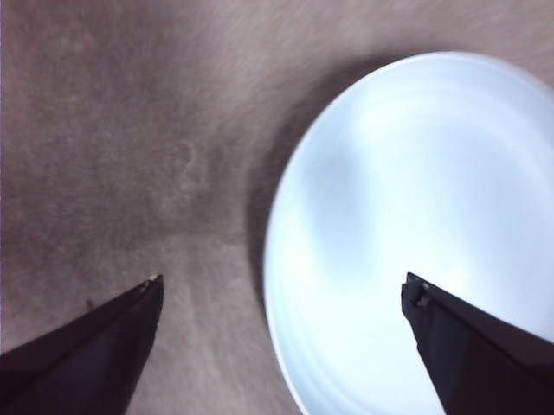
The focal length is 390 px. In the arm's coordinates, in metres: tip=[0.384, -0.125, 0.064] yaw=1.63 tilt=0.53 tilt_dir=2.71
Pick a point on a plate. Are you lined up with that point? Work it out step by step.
Plate: at (415, 217)
Going straight down, the gripper lands at: (254, 277)
Error right in the picture ≈ 0.084 m
Error up in the picture ≈ 0.029 m
Picture right, in the arm's axes = (cos(yaw), sin(yaw)) = (cos(1.63), sin(1.63)) = (-0.059, 0.998)
Picture up, in the arm's axes = (-sin(yaw), cos(yaw)) = (-0.998, -0.059)
Move = error right · picture right + error up · picture up = 0.084 · (-0.059, 0.998) + 0.029 · (-0.998, -0.059) = (-0.034, 0.082) m
Target = tip + move = (0.384, -0.125) + (-0.034, 0.082) = (0.350, -0.043) m
Distance to move = √((-0.034)² + 0.082²) = 0.089 m
Lined up (within 0.02 m)? 0.089 ≥ 0.02, so no
